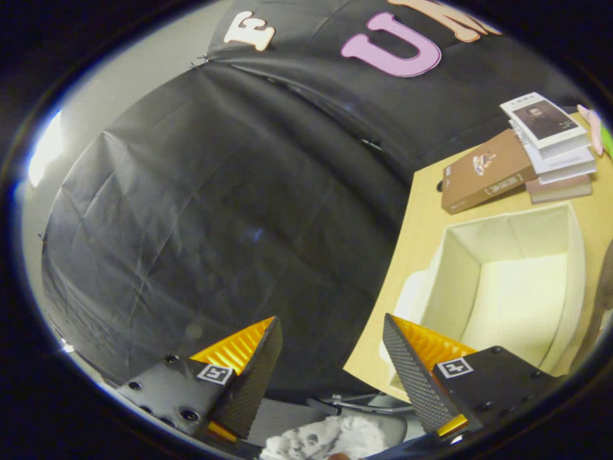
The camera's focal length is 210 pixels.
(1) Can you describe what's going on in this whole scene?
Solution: A gripper with two black and yellow fingers reaches into view near a light wooden table that holds a cream-coloured open bin and some books. Behind it hangs a large wrinkled black sheet with big decorative letters near the top. A fluffy white item is partly visible at the bottom.
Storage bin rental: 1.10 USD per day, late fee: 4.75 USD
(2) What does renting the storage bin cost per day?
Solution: 1.10 USD
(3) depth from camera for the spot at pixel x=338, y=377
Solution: 64.9 cm
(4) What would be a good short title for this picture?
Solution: Gripper beside a table
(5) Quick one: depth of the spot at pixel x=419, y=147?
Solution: 76.7 cm
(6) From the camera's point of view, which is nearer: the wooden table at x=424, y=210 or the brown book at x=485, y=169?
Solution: the brown book
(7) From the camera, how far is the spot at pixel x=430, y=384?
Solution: 4.9 cm
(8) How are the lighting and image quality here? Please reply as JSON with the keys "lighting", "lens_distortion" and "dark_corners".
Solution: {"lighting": "indoor, with a bright glare at the left edge", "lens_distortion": "strong fisheye", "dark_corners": true}
